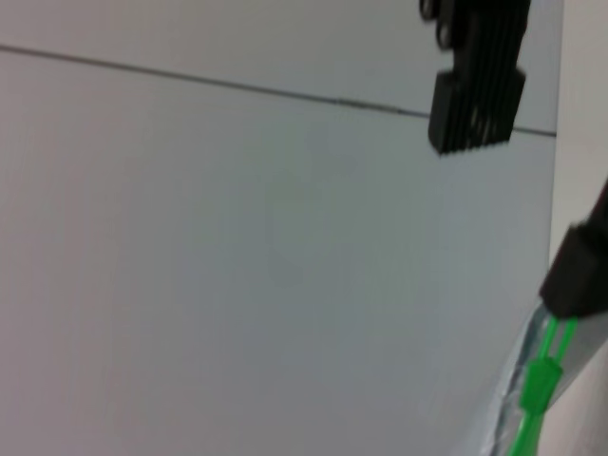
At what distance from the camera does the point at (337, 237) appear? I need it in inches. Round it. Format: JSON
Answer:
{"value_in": 15}
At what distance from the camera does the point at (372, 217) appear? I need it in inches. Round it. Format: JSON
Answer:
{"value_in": 15}
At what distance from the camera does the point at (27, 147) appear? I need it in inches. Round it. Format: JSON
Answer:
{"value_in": 15}
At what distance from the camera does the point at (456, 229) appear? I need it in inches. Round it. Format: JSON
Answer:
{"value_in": 16}
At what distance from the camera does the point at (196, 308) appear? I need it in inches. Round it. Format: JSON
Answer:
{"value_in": 15}
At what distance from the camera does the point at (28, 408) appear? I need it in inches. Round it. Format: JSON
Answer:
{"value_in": 14}
